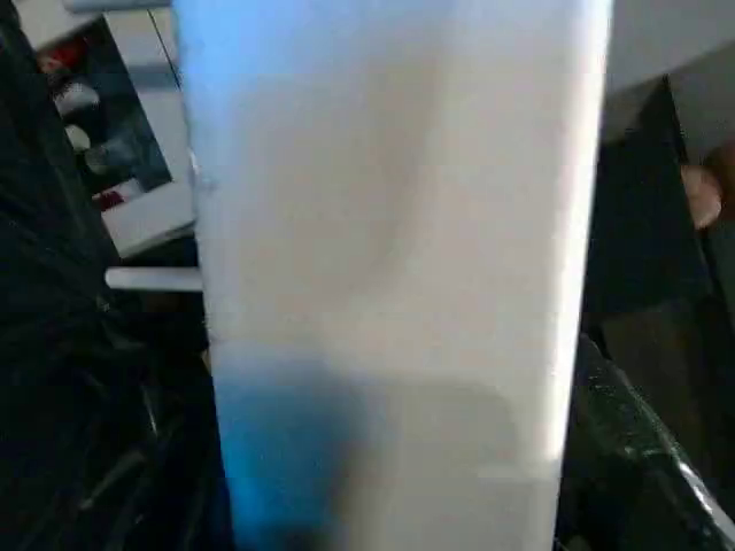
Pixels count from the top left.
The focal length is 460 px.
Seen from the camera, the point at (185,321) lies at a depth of 65 centimeters.
